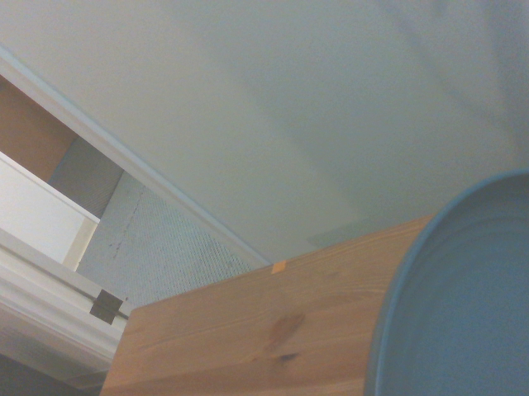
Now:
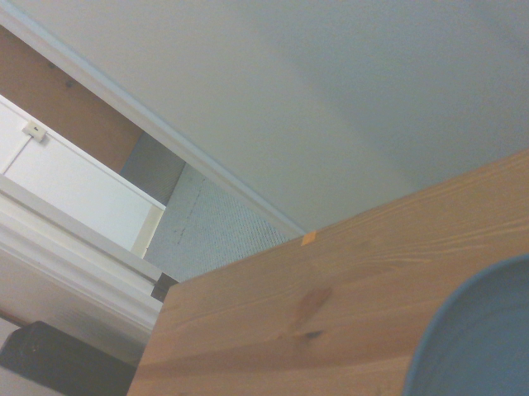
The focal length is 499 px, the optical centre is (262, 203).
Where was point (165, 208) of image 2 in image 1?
[99, 221]
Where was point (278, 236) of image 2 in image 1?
[220, 252]
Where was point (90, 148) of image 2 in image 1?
[17, 156]
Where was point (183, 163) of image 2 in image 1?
[119, 175]
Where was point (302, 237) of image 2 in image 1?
[272, 265]
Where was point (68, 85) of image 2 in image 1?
out of view
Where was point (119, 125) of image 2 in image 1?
[49, 133]
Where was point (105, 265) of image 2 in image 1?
[41, 281]
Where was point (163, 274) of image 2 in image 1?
[102, 290]
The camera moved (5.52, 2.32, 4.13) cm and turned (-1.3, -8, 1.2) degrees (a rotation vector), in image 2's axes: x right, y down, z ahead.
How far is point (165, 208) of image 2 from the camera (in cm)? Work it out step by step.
Same point in image 1: (99, 221)
Lens distortion: small
With the camera's turn undone = (99, 221) rotated by (1.3, 8, -1.2) degrees = (174, 212)
Disparity in x = 174 - 165 = 9 px, too small to triangulate
Depth by eye ≈ 341.4 cm
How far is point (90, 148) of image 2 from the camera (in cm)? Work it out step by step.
Same point in image 1: (17, 156)
Lens distortion: small
With the camera's turn undone = (17, 156) rotated by (1.3, 8, -1.2) degrees = (97, 152)
Disparity in x = 97 - 90 = 7 px, too small to triangulate
Depth by eye ≈ 418.8 cm
